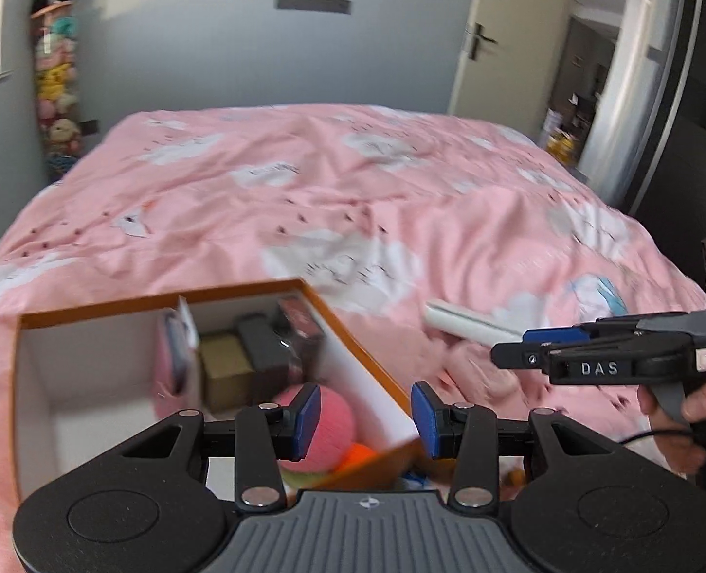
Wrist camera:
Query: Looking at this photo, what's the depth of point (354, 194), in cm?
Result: 68.7 centimetres
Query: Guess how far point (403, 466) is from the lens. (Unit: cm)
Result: 27.7 centimetres
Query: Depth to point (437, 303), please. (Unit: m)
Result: 0.450 metres
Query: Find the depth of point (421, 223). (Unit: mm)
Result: 580 millimetres
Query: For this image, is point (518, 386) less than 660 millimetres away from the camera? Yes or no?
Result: Yes
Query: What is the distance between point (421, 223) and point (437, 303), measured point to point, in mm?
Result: 181 millimetres
